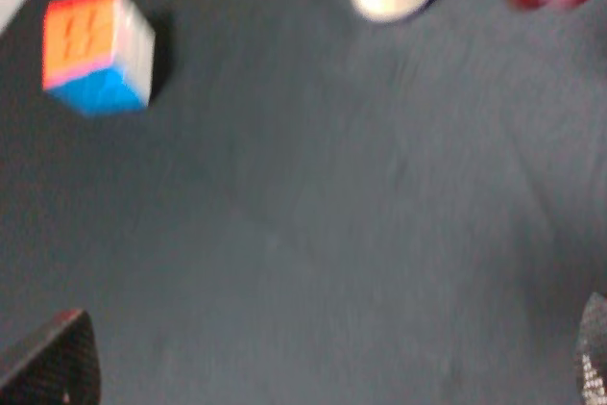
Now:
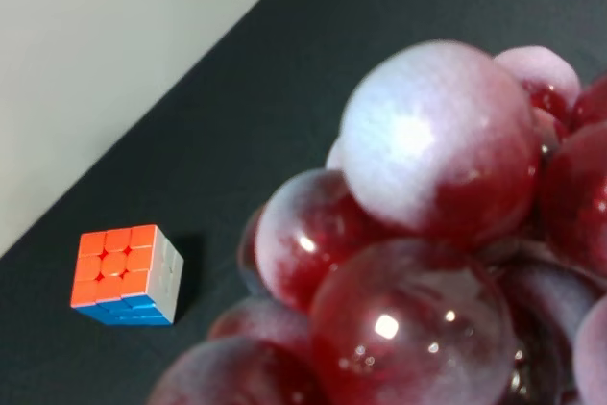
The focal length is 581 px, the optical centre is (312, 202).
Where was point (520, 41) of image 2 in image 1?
out of view
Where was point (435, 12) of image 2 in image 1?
out of view
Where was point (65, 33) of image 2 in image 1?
out of view
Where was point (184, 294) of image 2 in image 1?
[161, 71]
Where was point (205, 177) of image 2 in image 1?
out of view
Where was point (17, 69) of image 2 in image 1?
out of view
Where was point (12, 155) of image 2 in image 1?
out of view
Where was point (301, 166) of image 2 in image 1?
out of view
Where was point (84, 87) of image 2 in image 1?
out of view
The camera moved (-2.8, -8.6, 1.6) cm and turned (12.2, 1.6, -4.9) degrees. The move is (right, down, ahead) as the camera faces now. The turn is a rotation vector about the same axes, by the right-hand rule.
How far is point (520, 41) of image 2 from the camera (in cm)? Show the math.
Match in image 1: out of view, so can't triangulate
Estimated depth ≈ 53.6 cm
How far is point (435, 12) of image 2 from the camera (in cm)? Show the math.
Match in image 1: out of view, so can't triangulate
Estimated depth ≈ 57.1 cm
